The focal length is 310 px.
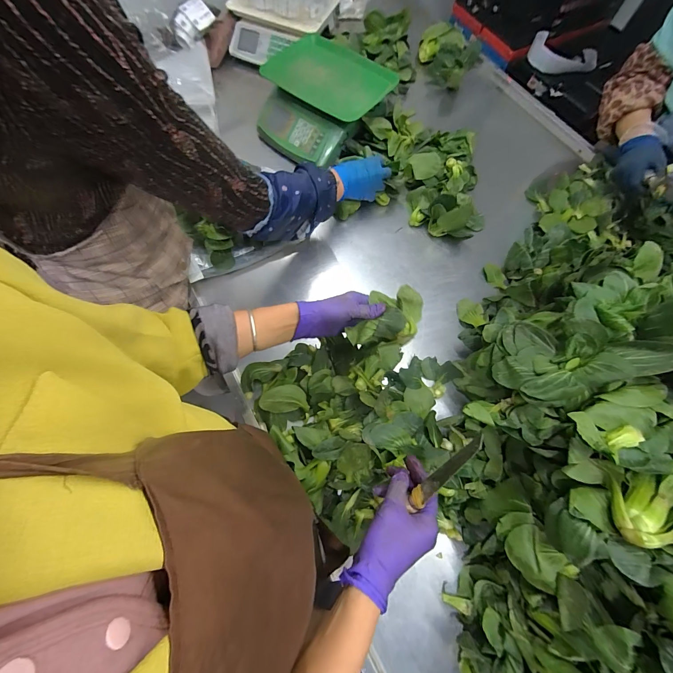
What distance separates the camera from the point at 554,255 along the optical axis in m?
0.619

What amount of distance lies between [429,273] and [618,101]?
587 mm

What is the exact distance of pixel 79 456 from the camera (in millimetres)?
161

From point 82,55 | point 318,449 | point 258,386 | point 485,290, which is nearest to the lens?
point 82,55

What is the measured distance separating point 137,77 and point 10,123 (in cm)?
12.1

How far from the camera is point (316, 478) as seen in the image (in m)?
0.507

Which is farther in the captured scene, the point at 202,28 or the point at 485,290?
the point at 202,28

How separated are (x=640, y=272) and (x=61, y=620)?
70.8cm

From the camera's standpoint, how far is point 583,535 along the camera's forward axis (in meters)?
0.343

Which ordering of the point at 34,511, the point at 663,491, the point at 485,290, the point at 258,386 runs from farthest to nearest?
1. the point at 485,290
2. the point at 258,386
3. the point at 663,491
4. the point at 34,511

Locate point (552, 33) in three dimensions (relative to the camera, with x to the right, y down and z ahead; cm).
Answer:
(87.8, -123.7, 127.1)

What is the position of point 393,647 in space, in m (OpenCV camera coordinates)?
(0.085, 0.458, 0.460)

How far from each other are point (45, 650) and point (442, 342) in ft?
2.026

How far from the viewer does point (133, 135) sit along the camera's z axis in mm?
309

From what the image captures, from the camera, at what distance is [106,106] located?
0.916ft

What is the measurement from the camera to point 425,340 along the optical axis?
634mm

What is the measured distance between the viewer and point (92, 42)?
24.8cm

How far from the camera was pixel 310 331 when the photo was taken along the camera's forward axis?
19.01 inches

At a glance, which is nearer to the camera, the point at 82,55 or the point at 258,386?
the point at 82,55

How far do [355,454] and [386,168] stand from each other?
612mm

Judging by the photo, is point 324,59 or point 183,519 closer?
point 183,519

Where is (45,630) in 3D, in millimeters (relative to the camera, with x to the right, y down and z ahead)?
(-116, 117, 124)

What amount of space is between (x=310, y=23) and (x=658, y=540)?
129.2 centimetres
